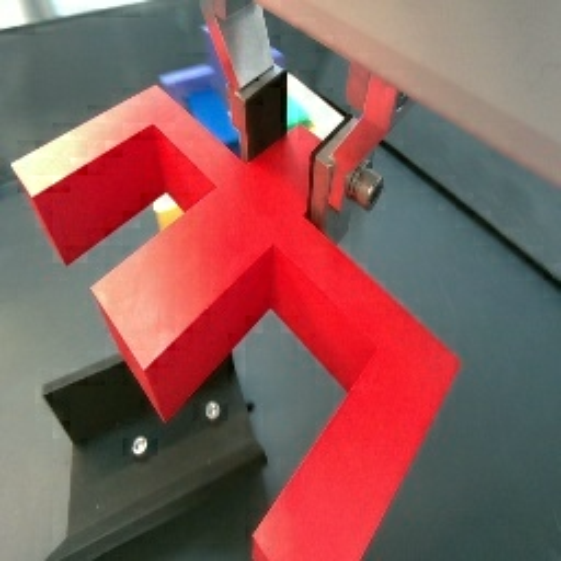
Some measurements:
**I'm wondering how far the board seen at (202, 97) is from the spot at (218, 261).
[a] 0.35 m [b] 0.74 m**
a

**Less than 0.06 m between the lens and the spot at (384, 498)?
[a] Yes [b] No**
b

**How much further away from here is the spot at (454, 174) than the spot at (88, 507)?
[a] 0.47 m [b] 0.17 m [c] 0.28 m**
b

